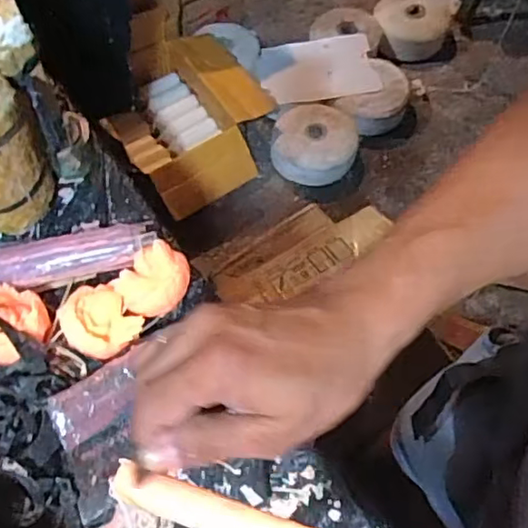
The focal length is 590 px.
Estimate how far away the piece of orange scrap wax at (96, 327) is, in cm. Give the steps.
Endpoints: (69, 295), (125, 350)
Physical span ~ 7.4 cm
Span in the image = sqrt((125 - 69)**2 + (350 - 295)**2) = 78 px
Depth = focal length * physical span / span in the image = 590 * 7.4 / 78 = 56.0 cm
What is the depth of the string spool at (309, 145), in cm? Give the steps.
Endpoints: (270, 145), (359, 145)
Physical span ~ 22.9 cm
Span in the image = 359 - 270 = 89 px
Depth = focal length * physical span / span in the image = 590 * 22.9 / 89 = 151.8 cm
